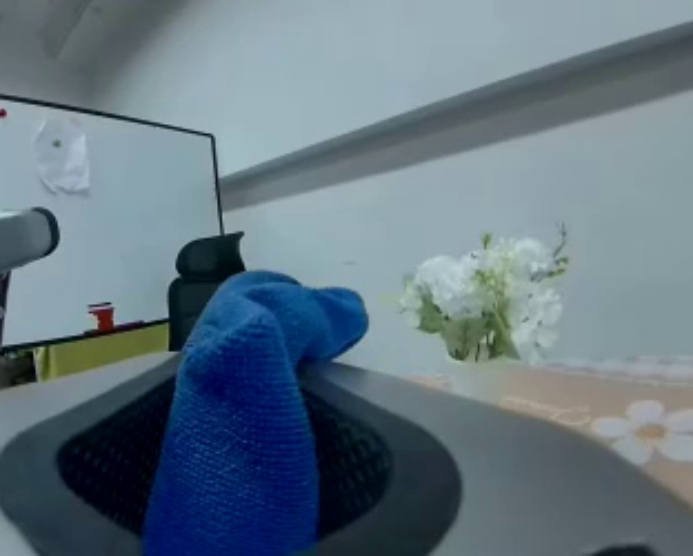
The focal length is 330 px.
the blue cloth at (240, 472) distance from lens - 3.1 in.
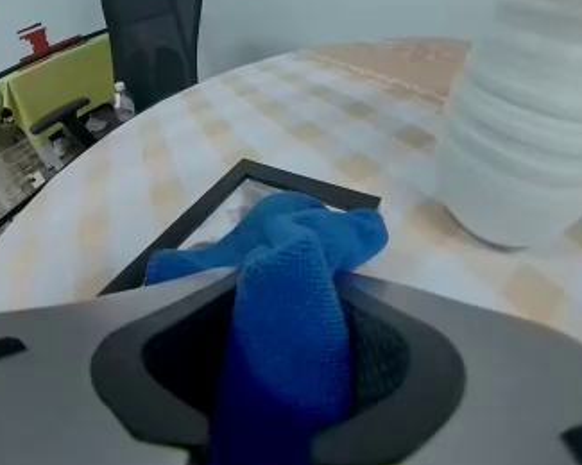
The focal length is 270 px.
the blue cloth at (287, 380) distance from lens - 3.5 in.
